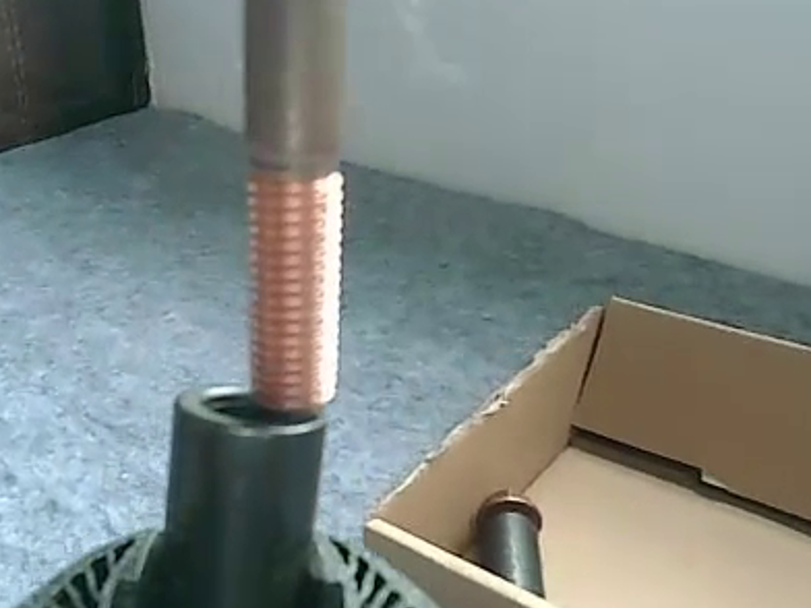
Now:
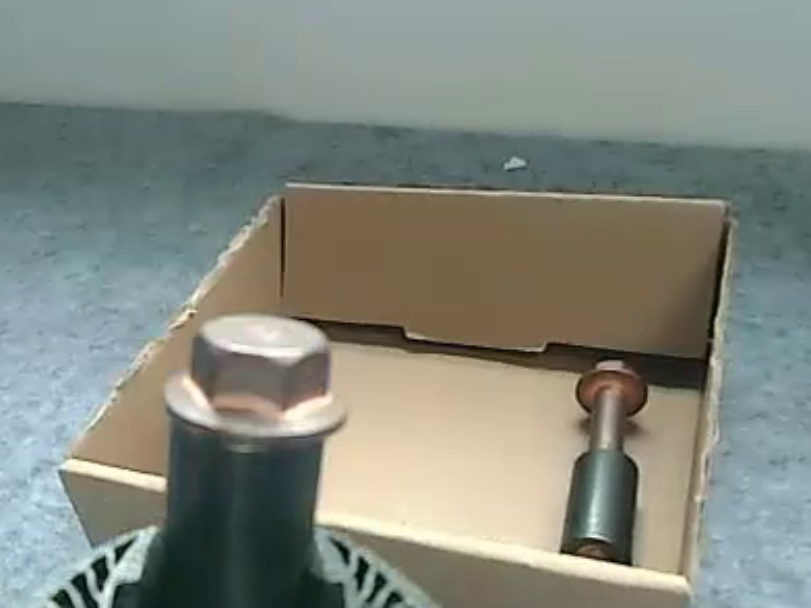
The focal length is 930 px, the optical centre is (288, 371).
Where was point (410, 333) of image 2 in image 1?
[706, 478]
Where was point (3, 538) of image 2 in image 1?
hidden
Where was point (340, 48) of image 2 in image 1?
[669, 169]
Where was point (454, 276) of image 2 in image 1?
[776, 432]
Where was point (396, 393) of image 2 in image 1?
[684, 537]
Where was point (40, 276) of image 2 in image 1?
hidden
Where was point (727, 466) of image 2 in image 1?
out of view
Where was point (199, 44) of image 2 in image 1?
[520, 137]
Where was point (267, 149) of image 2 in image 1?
[568, 252]
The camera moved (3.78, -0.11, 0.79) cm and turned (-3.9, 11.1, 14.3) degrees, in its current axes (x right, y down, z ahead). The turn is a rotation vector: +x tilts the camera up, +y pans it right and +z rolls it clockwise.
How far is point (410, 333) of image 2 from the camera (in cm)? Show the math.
In image 1: (706, 478)
Lens distortion: small
With the camera's turn undone = (706, 478) rotated by (3.9, -11.1, -14.3) degrees = (510, 332)
Shift in x = 510 - 410 = 100 px
Pixels from centre = 510 - 288 = 222 px
Depth = (focal length × move right - pixels from centre × move ahead) / shift = (930 × 3.78 - 222 × 0.79) / 100 = (3515.4 - 175.38) / 100 = 3340.02 / 100 = 33.4 cm
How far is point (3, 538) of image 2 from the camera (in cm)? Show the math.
In image 1: hidden, so can't triangulate
Estimated depth ≈ 29.4 cm
